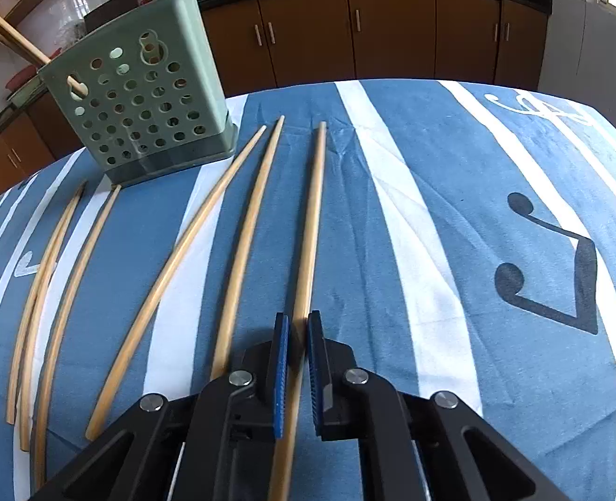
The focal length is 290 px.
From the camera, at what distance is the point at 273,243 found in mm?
162

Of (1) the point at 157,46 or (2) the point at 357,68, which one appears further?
(2) the point at 357,68

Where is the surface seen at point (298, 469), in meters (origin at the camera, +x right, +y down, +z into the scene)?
(-0.003, 0.088, 0.091)

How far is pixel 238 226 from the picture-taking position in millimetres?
173

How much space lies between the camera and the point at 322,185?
185 mm

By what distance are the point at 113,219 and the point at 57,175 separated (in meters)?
0.225

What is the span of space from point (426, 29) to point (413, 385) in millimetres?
1444

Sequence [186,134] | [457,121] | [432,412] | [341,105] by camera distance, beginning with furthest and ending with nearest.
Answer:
[341,105] > [457,121] > [186,134] > [432,412]

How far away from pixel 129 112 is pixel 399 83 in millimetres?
280

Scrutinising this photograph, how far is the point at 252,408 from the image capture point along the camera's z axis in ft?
0.227

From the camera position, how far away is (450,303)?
126mm

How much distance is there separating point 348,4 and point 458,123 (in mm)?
1126

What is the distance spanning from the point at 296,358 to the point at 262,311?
0.101ft

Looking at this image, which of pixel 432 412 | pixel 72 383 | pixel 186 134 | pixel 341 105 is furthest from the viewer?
pixel 341 105

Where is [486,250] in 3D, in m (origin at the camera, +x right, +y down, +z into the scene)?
(0.100, 0.000, 0.141)

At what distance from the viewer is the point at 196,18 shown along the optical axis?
14.1cm

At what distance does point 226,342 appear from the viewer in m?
0.125

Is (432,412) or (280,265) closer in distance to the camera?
(432,412)

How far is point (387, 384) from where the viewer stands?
7.4 centimetres

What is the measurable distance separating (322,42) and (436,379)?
1334 mm

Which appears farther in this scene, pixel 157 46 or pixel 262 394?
pixel 157 46

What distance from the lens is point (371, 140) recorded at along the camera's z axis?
212 mm

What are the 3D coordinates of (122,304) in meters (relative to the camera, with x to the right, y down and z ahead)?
(-0.113, 0.033, 0.148)
